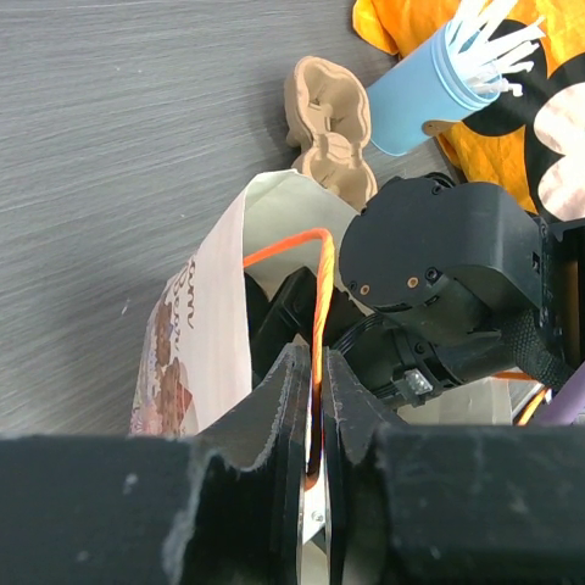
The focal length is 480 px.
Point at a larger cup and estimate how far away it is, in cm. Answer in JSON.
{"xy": [421, 96], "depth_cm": 58.2}
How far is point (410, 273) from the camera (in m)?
0.178
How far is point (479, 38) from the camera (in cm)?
58.2
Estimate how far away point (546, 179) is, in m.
0.655
